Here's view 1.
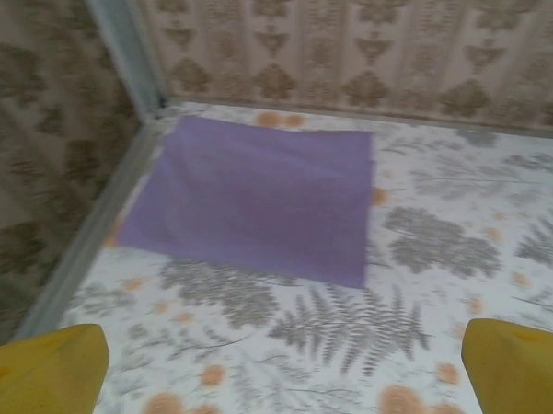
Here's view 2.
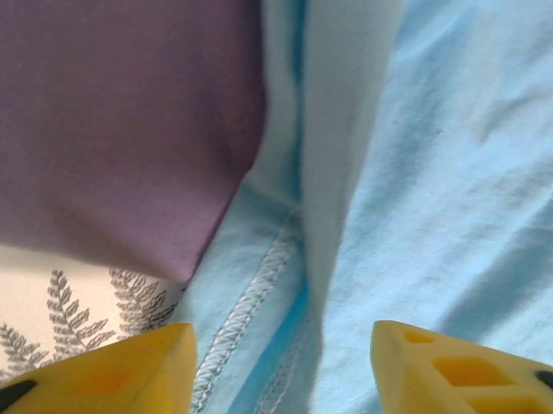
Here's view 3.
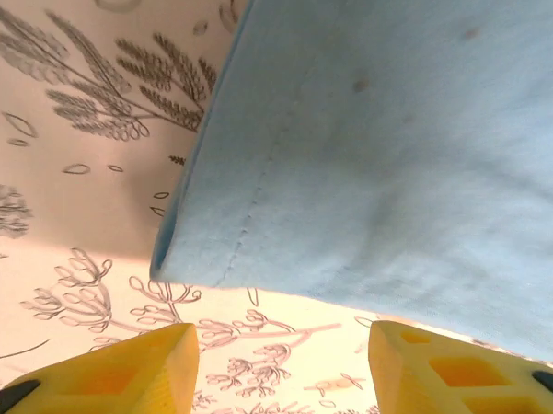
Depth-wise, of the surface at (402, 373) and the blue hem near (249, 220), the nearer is the surface at (402, 373).
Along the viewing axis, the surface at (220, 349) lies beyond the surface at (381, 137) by 4.3 centimetres.
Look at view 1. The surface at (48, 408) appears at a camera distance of 7.2 centimetres.
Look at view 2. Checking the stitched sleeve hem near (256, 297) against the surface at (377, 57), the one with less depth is the surface at (377, 57).
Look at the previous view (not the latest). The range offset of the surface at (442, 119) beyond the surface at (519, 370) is 7.2 centimetres.
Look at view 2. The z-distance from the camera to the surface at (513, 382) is 6.1 centimetres.
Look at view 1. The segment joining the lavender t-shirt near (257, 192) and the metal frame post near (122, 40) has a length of 31.6 centimetres.
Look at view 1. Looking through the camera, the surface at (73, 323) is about 38.2 centimetres away.
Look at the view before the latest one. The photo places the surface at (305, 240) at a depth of 12.1 centimetres.
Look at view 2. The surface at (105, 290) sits 10.8 centimetres from the camera.
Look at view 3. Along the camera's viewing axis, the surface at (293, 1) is 6.9 centimetres out.
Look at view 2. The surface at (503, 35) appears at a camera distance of 13.6 centimetres.
